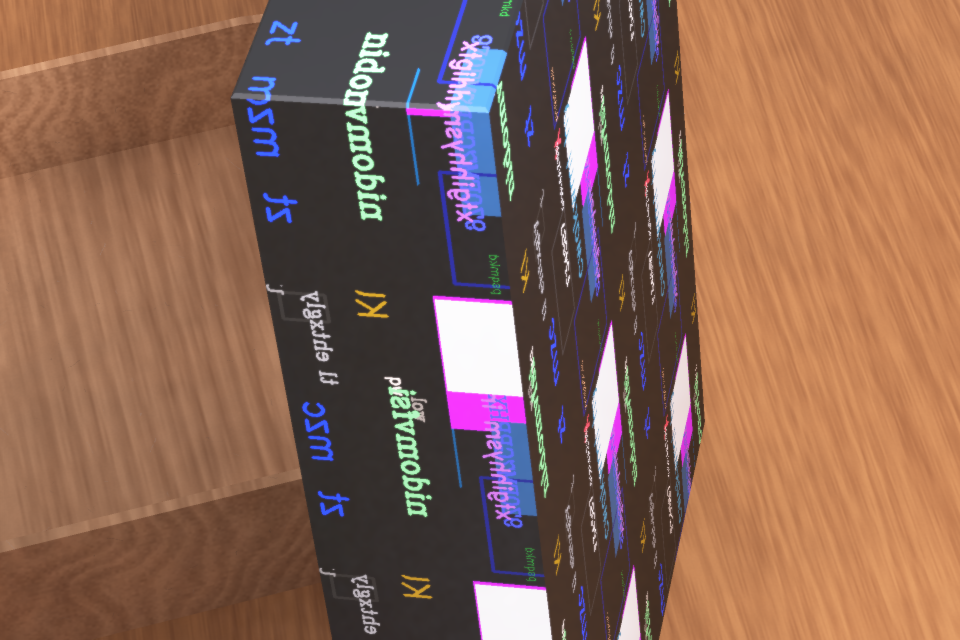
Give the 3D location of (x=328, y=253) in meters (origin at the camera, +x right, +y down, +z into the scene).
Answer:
(-0.031, -0.014, 0.686)

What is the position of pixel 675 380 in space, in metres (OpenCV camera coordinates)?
(0.054, 0.017, 0.917)

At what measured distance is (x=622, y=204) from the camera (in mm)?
811

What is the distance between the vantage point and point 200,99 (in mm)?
1087

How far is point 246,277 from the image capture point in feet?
3.419

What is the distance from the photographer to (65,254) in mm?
1058

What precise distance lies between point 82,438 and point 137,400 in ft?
0.070

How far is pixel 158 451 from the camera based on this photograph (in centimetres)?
98.9

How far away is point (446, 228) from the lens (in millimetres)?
674

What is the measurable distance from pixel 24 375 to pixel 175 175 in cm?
9.9

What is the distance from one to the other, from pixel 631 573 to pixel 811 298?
179mm

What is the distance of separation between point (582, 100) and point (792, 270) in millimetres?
288

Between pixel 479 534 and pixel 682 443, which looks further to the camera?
pixel 682 443

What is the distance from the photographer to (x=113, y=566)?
924 millimetres

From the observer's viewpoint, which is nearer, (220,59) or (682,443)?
(682,443)

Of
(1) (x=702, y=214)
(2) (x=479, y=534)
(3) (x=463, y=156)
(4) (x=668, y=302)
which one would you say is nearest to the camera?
(3) (x=463, y=156)

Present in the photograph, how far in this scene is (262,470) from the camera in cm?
97.9

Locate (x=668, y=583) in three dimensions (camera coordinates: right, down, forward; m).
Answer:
(0.053, 0.074, 0.930)

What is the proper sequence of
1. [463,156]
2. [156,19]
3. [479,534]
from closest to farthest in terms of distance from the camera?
[463,156] → [479,534] → [156,19]

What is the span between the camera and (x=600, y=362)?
31.33 inches

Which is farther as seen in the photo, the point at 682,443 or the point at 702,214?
the point at 702,214

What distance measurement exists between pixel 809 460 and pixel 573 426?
21.4 cm

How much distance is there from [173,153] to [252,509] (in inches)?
7.97
